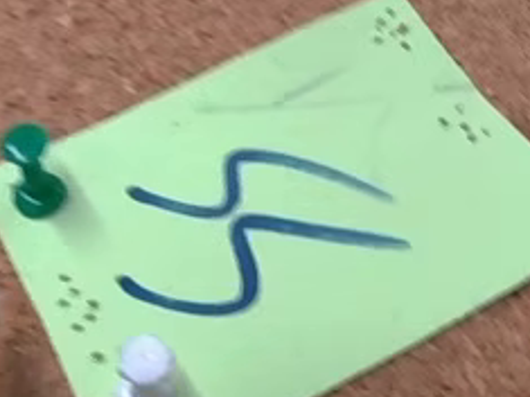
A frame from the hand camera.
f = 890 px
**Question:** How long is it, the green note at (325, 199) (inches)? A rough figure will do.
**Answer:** 3

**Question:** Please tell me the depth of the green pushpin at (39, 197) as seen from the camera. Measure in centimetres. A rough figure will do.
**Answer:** 13

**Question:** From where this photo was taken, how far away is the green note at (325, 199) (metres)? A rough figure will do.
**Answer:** 0.13

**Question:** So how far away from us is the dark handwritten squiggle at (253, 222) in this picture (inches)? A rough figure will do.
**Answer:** 5

